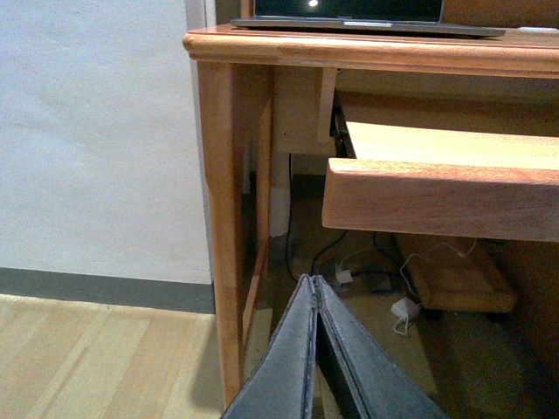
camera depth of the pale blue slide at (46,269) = Not found
desk leg (x, y) = (230,218)
distance from camera to point (453,150) = 0.31 meters
sensor-to-point (463,226) distance = 0.24 meters
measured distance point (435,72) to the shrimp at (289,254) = Not in frame
